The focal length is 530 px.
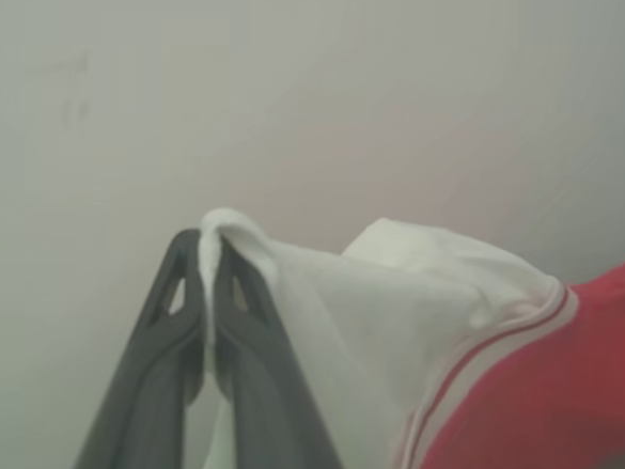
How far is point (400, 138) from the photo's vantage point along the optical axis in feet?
1.389

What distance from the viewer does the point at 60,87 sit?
31.4cm

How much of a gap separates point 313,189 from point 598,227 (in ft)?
1.002

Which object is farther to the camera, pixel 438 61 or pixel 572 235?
pixel 572 235

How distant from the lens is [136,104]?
0.336m

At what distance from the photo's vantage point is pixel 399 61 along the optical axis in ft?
1.311

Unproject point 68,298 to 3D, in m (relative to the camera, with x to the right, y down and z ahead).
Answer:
(-0.179, 0.048, 0.366)

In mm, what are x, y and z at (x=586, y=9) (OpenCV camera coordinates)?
(222, -185, 448)

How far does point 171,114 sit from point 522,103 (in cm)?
29.2

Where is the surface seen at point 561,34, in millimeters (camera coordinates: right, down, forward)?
(201, -164, 447)

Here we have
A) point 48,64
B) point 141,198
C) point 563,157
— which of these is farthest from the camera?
point 563,157

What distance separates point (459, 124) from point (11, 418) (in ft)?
1.403

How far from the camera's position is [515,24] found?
427 mm

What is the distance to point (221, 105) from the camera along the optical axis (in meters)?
0.359

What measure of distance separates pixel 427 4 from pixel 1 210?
33.9 cm

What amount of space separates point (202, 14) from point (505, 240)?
33.5 cm

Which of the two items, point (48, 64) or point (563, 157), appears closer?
point (48, 64)

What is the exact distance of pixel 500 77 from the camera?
1.441ft

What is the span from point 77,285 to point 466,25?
35.3cm

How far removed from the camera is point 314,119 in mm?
389

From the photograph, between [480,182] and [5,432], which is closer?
[5,432]

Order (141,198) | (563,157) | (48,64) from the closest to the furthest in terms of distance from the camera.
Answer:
(48,64)
(141,198)
(563,157)

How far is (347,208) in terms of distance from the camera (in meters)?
0.428
